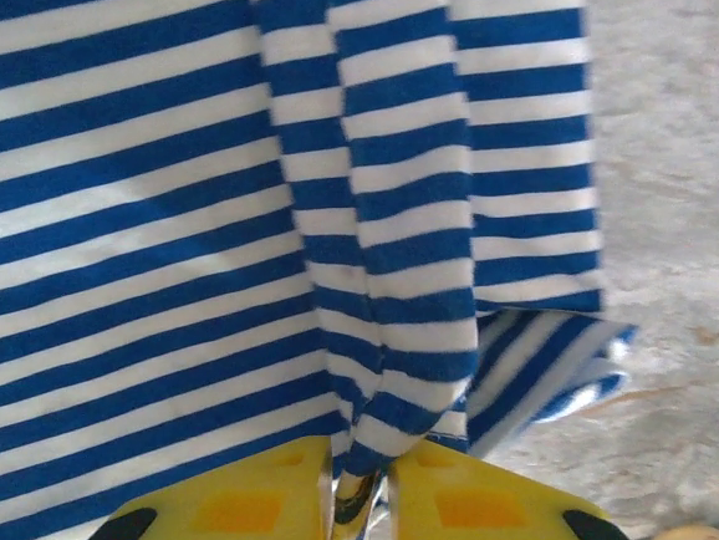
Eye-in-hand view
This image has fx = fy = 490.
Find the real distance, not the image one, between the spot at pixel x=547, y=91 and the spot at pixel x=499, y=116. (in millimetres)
10 mm
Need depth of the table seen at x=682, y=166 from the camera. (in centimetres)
12 cm
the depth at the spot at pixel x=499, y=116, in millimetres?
94 mm
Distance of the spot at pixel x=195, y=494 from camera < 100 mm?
Yes
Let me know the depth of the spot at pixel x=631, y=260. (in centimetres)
13 cm
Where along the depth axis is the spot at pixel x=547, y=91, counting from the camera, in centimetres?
9 cm
